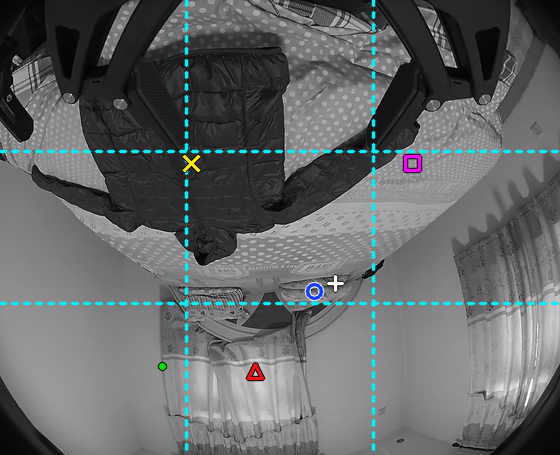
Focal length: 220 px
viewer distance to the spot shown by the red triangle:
1.6 metres.
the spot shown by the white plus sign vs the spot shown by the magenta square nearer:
The spot shown by the magenta square.
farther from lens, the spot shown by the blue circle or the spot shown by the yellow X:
The spot shown by the blue circle.
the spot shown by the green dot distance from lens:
1.5 metres.
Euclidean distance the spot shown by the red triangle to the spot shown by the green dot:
1.0 metres.
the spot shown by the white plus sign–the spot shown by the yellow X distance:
1.5 metres.
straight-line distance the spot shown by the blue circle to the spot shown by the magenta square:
1.3 metres.
